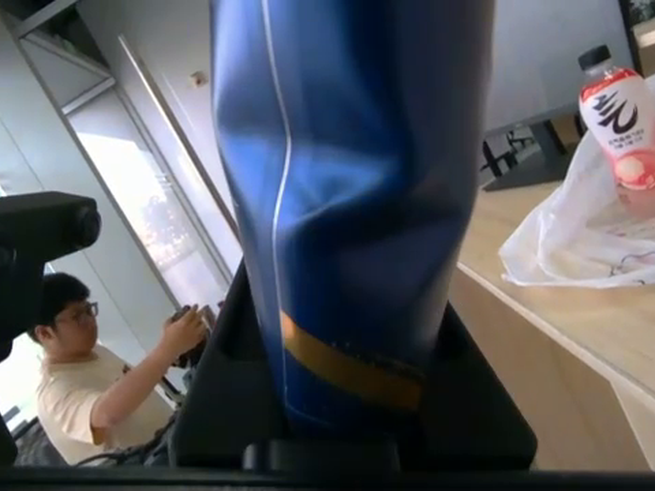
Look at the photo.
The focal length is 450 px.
Q: pixel (x=255, y=353) or pixel (x=560, y=413) nearer to camera
A: Pixel (x=255, y=353)
Q: Am I right that pixel (x=606, y=154) is closer to the camera than pixel (x=643, y=55), or not?
A: Yep
Q: distance pixel (x=249, y=431) and pixel (x=606, y=154)
A: Approximately 662 mm
